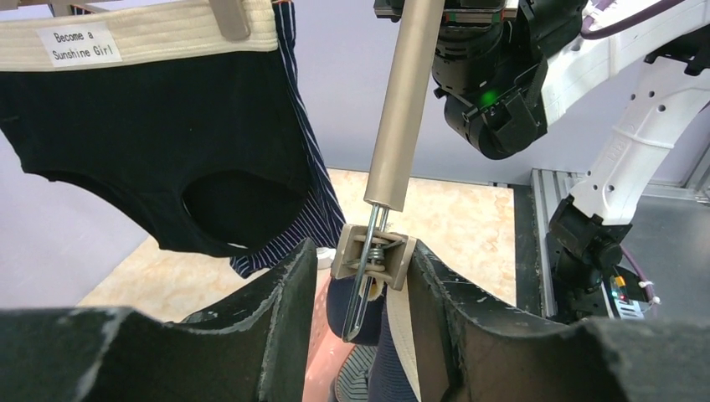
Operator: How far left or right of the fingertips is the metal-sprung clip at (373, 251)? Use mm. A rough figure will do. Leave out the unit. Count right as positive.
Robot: +5
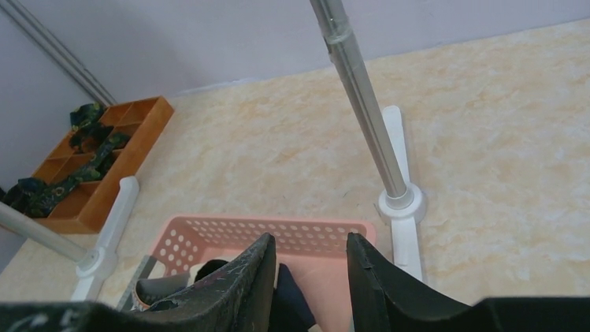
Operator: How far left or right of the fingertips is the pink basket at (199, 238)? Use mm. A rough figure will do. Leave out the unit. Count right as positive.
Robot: -172
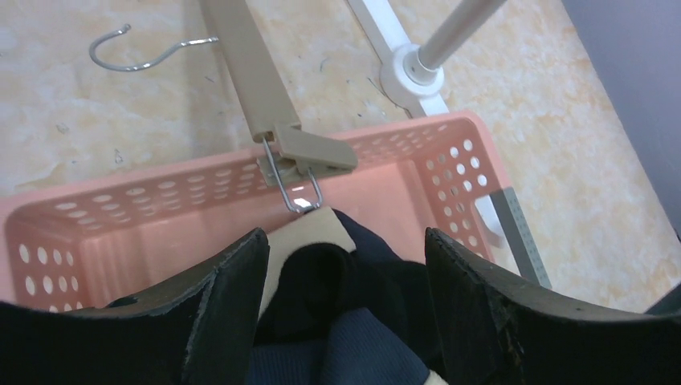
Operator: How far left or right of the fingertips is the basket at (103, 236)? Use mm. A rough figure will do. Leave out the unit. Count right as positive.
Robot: -158
